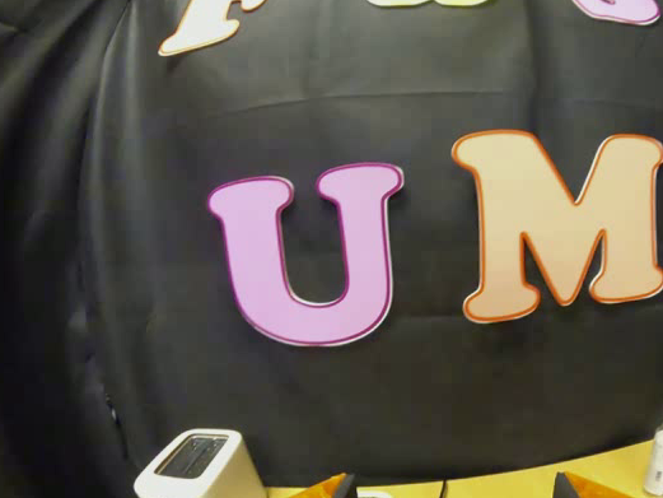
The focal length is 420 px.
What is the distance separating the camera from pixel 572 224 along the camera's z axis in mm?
502

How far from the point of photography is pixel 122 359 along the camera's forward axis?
0.635 m

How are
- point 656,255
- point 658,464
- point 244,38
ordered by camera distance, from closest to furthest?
1. point 658,464
2. point 656,255
3. point 244,38

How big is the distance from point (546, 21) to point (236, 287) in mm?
696

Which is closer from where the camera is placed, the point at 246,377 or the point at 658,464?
the point at 658,464

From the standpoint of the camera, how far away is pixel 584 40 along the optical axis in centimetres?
50.6

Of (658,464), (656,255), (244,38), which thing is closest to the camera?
(658,464)

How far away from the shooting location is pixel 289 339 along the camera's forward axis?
0.584 m

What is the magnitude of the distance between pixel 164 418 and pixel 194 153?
1.629 feet

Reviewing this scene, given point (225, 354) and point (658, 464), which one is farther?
point (225, 354)

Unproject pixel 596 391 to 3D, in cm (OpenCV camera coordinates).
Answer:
(41.3, 25.7, 50.8)

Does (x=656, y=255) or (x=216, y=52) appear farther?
(x=216, y=52)

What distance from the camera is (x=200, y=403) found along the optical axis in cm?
61.7

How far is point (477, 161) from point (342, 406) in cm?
45.4

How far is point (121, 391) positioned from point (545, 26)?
1.012 metres

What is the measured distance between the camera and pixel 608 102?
497mm

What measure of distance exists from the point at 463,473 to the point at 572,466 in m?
0.188

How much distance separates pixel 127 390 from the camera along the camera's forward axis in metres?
0.633

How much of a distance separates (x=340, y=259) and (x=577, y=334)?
37.6 cm

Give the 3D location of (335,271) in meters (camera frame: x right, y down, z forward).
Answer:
(0.005, 0.036, 0.572)

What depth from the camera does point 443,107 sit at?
0.544m

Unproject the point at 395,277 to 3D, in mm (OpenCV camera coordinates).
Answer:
(87, 44, 554)

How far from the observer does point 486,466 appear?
540 mm
